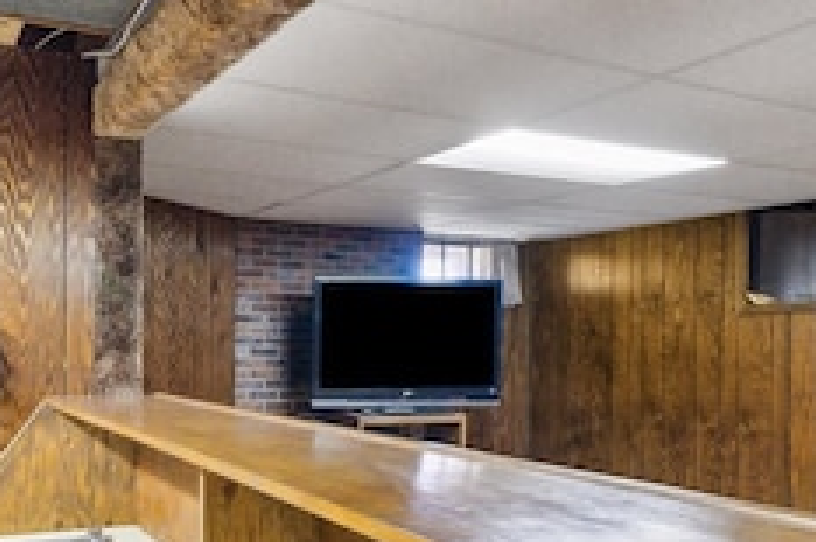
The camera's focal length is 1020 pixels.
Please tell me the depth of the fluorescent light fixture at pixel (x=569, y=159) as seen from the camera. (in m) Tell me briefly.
Maybe 3.30 m.
